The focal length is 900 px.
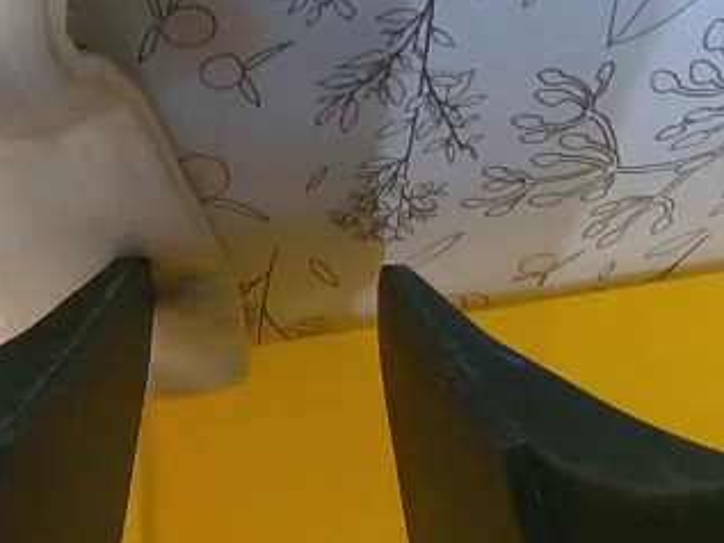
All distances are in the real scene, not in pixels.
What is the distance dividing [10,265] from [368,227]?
5.7 cm

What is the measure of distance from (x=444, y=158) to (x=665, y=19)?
0.036m

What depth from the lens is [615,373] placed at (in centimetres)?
16.7

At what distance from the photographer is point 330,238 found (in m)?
0.150

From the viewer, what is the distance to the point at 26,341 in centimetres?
10.1

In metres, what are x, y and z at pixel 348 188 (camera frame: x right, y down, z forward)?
(-0.002, -0.013, 0.138)

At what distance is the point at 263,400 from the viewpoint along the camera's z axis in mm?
164

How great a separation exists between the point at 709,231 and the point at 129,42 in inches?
4.48

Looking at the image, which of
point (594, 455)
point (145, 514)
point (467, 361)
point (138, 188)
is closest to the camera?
point (594, 455)

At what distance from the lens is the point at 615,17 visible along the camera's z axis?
11.6cm

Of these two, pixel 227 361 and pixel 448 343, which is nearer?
pixel 448 343

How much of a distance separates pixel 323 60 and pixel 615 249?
3.14 inches

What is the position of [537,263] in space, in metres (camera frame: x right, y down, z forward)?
(0.032, -0.002, 0.169)

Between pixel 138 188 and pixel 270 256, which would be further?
pixel 270 256

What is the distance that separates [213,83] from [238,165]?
1.8 cm

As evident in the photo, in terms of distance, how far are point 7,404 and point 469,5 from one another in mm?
70

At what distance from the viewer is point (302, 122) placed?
123 millimetres

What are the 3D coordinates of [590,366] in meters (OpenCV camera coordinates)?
(0.041, 0.016, 0.169)

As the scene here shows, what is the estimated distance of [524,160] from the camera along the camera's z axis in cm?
14.0

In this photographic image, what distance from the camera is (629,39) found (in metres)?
0.120

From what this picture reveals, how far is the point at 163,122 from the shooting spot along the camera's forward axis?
0.385 ft

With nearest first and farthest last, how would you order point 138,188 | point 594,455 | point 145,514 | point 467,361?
1. point 594,455
2. point 467,361
3. point 138,188
4. point 145,514
